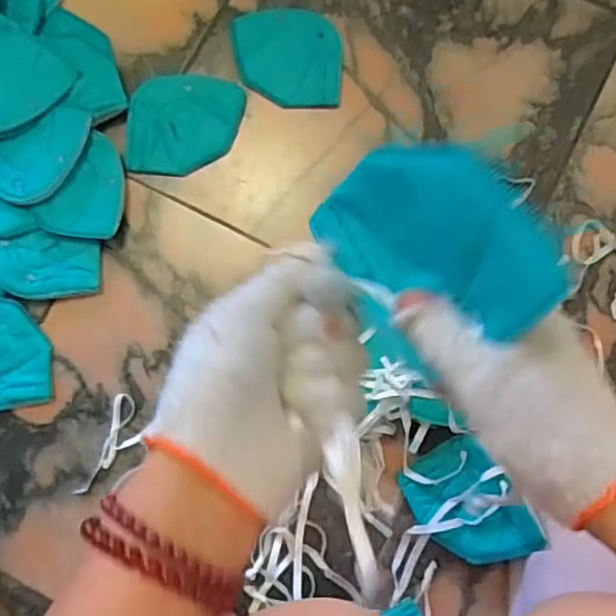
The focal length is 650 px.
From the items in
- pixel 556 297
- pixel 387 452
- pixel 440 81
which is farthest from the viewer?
pixel 440 81

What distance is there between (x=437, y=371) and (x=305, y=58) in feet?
1.626

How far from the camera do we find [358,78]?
2.263ft

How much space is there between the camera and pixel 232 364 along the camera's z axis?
0.872 feet

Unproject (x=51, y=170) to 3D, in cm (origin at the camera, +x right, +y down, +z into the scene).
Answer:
(-25.8, -13.8, 65.9)

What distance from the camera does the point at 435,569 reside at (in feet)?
1.965

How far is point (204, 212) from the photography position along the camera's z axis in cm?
67.7

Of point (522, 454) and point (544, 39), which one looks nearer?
point (522, 454)

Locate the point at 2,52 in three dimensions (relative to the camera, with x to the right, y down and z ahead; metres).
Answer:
(-0.315, -0.263, 0.677)

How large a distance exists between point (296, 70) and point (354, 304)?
0.449m

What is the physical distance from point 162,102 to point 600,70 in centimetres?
46.4

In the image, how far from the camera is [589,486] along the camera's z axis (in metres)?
0.257

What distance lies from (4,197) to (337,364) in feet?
1.629

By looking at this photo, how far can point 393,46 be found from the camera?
69.5 centimetres

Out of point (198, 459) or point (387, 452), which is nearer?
point (198, 459)

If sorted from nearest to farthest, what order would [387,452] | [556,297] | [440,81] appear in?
[556,297]
[387,452]
[440,81]

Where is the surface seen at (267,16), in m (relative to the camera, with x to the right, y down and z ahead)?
(-0.044, -0.313, 0.701)

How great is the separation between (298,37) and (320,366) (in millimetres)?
511

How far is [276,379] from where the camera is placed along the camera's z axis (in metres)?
0.287

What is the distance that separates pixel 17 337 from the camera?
0.656m

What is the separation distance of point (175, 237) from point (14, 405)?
231 mm

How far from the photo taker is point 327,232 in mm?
335
